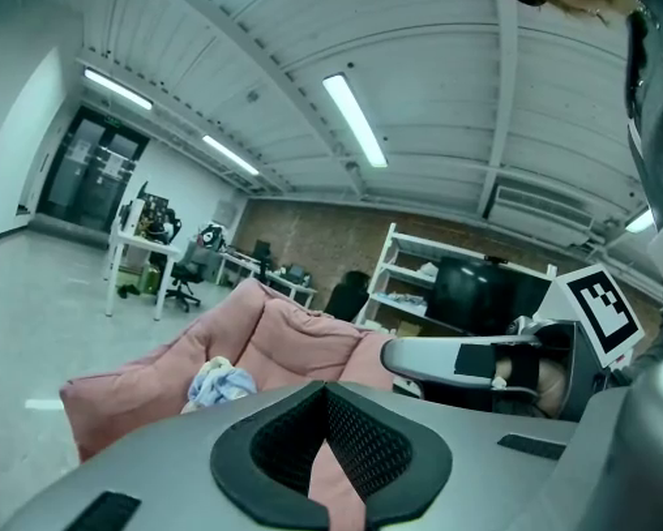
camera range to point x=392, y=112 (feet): 6.1
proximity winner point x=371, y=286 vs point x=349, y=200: point x=371, y=286
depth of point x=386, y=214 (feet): 11.1
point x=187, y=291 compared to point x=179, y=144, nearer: point x=187, y=291
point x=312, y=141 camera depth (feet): 9.3
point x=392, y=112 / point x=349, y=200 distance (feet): 6.4
